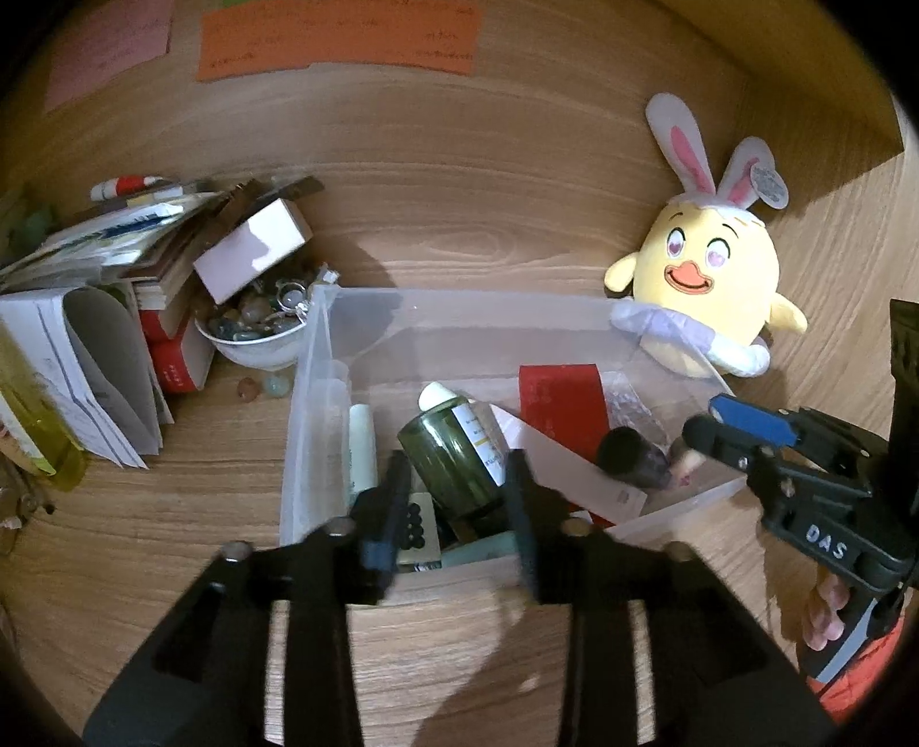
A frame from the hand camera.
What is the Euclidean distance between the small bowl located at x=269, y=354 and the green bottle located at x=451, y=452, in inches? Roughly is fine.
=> 5 in
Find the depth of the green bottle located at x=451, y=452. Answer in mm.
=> 157 mm
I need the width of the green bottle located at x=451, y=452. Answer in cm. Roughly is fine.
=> 4 cm
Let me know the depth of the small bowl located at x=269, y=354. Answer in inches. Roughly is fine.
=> 8 in
